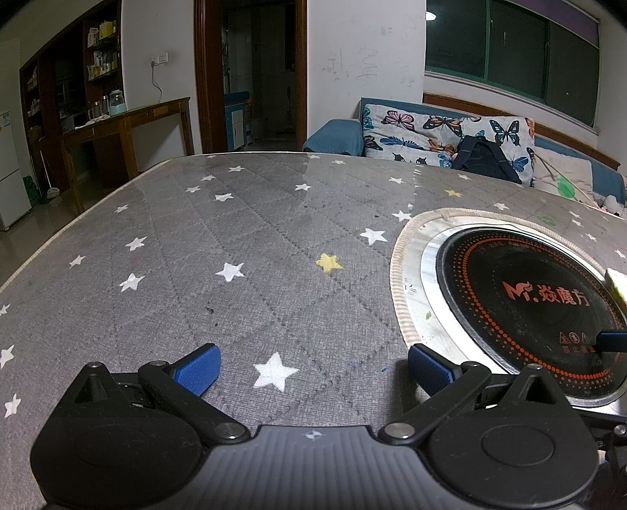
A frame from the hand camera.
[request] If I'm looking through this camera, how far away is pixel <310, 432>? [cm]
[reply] ~6 cm
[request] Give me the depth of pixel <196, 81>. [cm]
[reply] ~172 cm
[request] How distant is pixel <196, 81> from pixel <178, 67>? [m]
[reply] ~0.22 m
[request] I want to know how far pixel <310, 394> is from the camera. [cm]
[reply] ~14 cm
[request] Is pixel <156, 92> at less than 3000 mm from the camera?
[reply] yes
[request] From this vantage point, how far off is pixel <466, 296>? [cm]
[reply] ~20 cm
